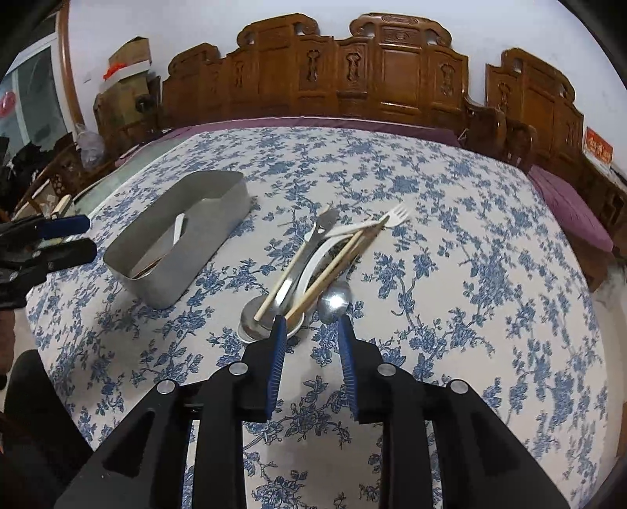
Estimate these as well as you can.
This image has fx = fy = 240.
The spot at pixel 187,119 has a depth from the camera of 1375 mm.
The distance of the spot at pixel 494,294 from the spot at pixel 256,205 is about 339 mm.
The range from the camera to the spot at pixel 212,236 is 270 mm.
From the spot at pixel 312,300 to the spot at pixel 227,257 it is 126 mm.
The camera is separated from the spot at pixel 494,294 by 212 mm.
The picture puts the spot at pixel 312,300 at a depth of 212 mm.
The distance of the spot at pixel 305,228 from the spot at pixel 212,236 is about 115 mm.
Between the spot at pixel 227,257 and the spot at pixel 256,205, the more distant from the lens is the spot at pixel 256,205.
